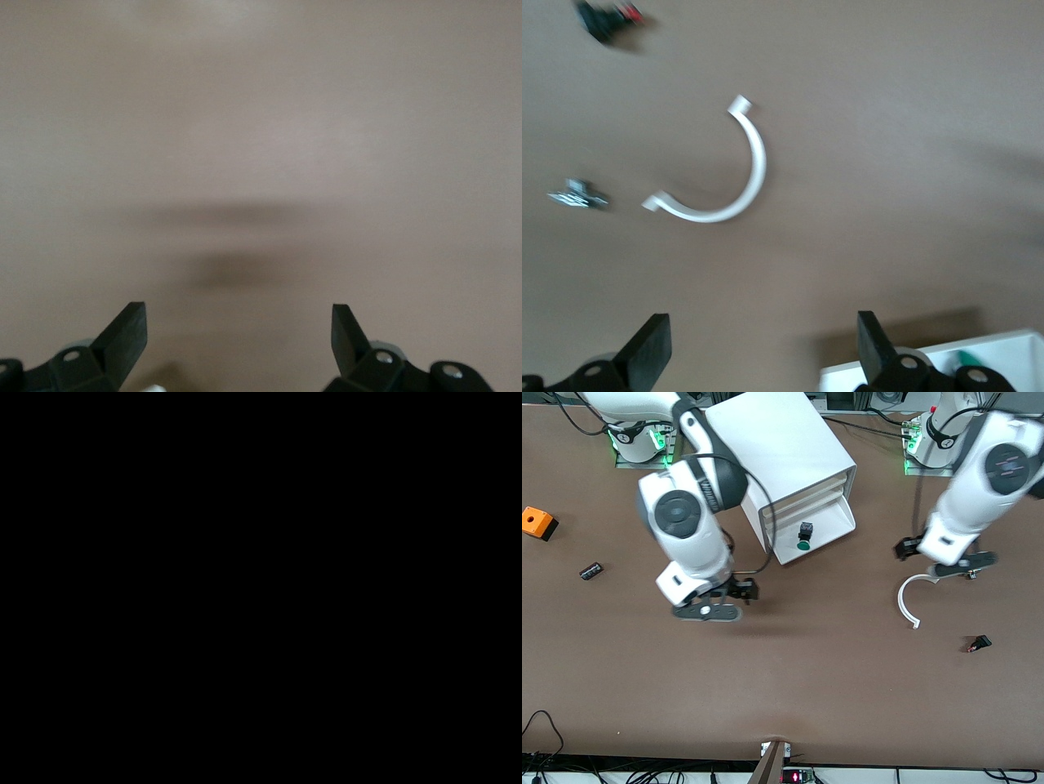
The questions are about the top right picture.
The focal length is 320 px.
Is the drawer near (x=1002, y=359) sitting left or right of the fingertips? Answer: right
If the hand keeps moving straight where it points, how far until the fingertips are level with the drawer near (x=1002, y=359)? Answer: 252 millimeters
